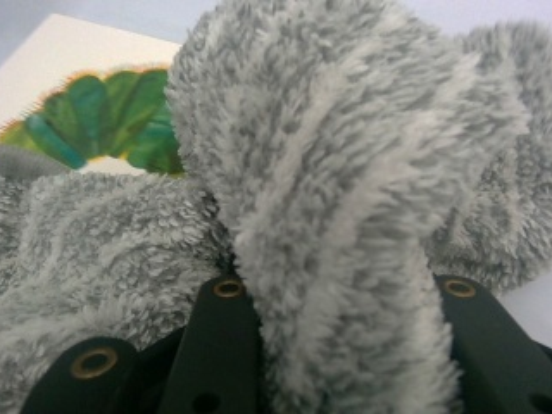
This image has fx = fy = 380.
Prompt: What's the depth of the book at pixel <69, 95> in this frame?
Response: about 15.5 cm

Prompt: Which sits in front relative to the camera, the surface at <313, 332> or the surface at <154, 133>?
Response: the surface at <313, 332>

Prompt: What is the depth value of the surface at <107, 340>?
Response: about 6.5 cm

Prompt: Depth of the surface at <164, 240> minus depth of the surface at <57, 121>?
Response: about -5.3 cm

